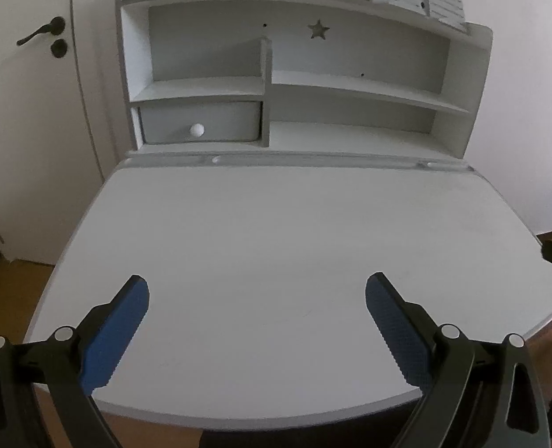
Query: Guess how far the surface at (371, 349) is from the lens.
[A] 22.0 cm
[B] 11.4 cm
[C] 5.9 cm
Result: A
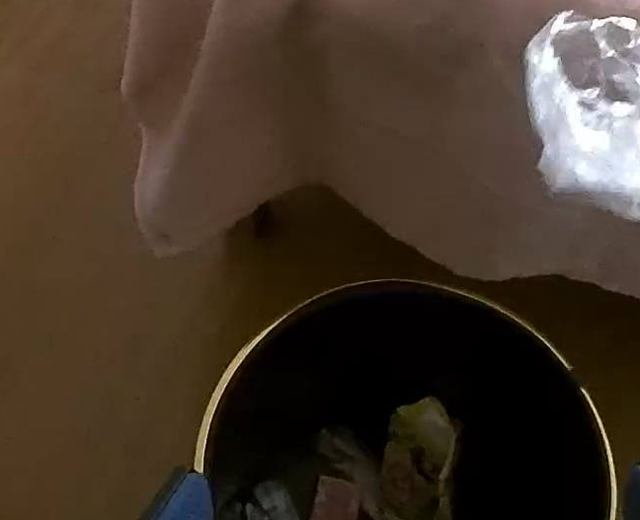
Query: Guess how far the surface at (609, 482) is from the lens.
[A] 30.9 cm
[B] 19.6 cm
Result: A
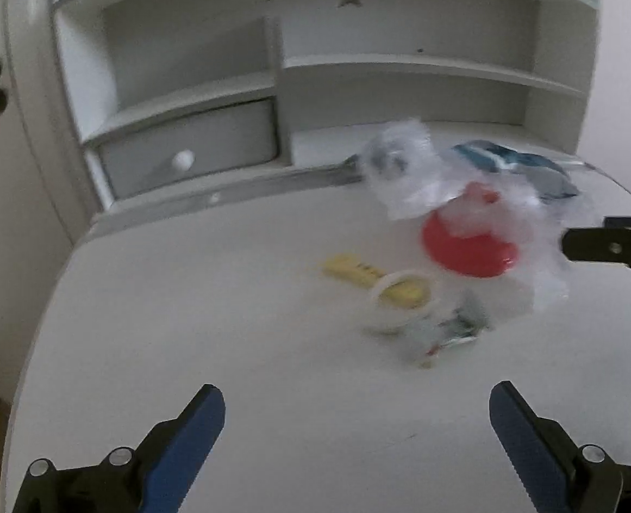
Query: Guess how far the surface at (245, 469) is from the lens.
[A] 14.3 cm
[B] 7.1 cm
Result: A
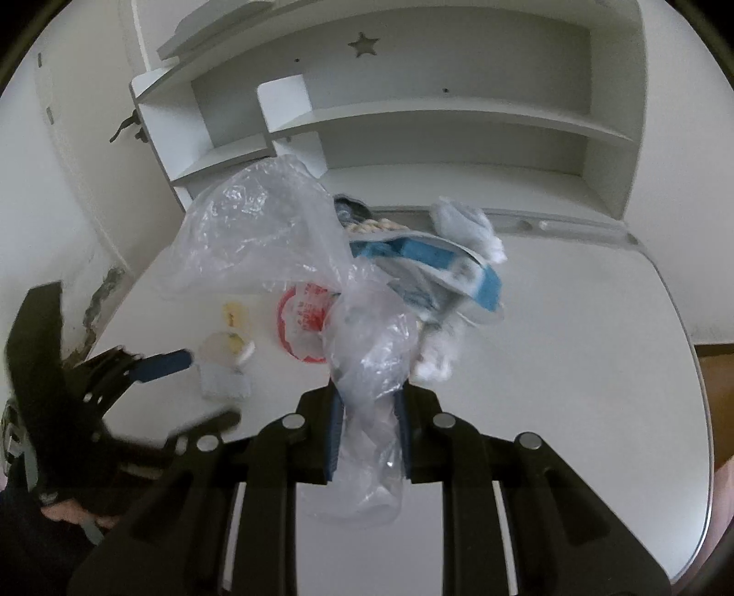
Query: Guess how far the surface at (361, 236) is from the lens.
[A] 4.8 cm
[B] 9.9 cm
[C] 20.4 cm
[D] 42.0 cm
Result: C
